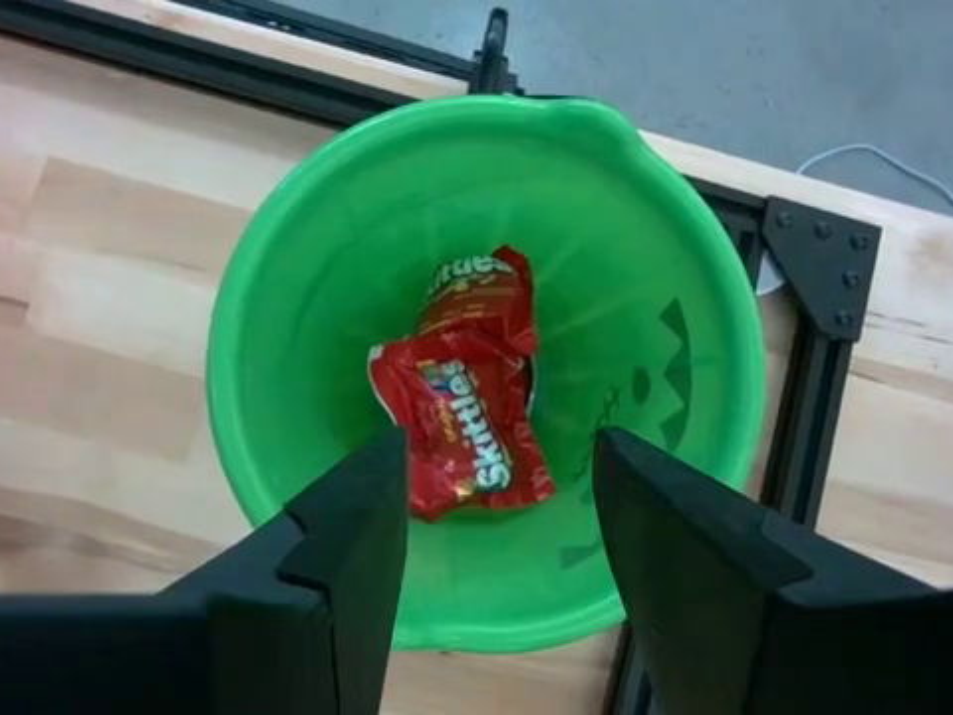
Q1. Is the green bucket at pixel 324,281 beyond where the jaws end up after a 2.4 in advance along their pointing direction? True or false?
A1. true

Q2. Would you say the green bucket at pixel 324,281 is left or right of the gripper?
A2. My answer: left.

